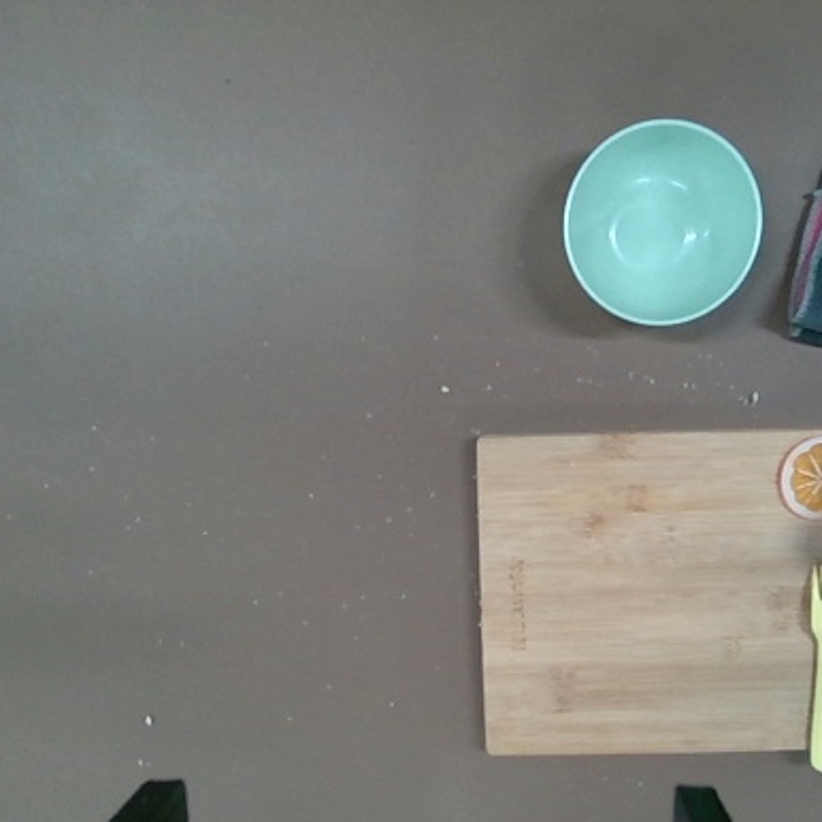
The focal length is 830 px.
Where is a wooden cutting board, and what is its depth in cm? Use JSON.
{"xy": [646, 561], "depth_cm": 57.7}
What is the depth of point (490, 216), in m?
0.548
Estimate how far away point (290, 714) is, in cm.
62.5
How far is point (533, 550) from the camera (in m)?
0.579
